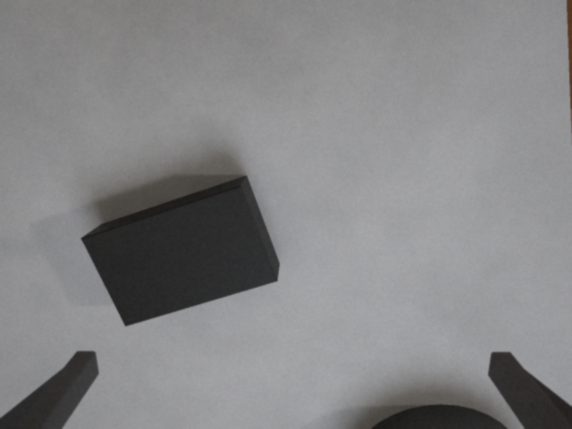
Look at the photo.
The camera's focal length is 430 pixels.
1. How much distance separates the camera from the box at (184, 252) in cm? Round it.
18 cm
2. How much distance separates the camera from pixel (350, 160) in cm? Round it.
19 cm
3. How much distance separates the camera from pixel (389, 426) in cm? Round it.
22 cm
